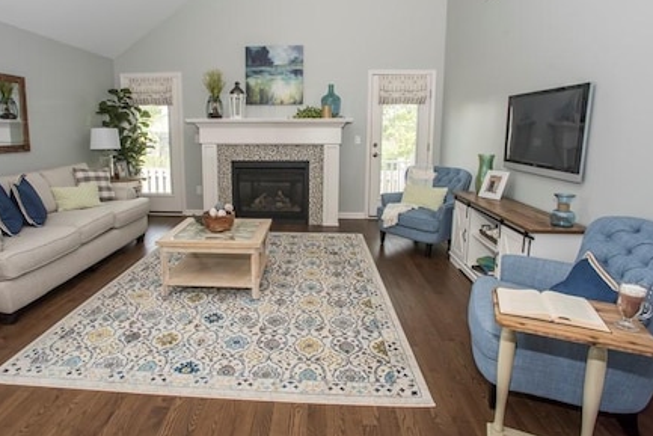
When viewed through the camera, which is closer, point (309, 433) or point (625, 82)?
point (309, 433)

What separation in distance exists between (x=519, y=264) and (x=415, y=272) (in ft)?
4.79

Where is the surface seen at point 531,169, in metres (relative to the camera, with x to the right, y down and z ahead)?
(1.65, -0.42, 3.27)

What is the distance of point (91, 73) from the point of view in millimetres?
4619

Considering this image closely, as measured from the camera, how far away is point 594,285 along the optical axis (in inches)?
71.2

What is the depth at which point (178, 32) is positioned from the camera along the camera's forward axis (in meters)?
4.92

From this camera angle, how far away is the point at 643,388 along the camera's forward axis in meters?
1.83

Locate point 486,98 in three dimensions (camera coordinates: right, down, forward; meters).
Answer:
(1.67, -1.30, 4.11)

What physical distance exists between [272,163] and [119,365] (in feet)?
11.3

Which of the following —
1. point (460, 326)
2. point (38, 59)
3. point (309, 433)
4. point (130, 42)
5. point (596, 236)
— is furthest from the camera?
point (130, 42)

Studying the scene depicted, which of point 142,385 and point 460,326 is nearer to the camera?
point 142,385

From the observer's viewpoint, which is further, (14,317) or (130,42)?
(130,42)

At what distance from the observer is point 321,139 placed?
5.03 metres

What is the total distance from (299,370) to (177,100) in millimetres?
4446

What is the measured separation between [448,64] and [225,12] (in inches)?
125

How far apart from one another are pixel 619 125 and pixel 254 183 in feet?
13.1

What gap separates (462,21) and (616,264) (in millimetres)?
3713

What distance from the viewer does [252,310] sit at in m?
2.80

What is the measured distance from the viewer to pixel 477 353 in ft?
6.74

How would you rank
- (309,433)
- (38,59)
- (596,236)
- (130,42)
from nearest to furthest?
(309,433), (596,236), (38,59), (130,42)

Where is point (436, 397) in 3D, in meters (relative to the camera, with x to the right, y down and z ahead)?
(0.53, 0.89, 2.07)

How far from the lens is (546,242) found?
2628 millimetres

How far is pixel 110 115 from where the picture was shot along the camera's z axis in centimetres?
470
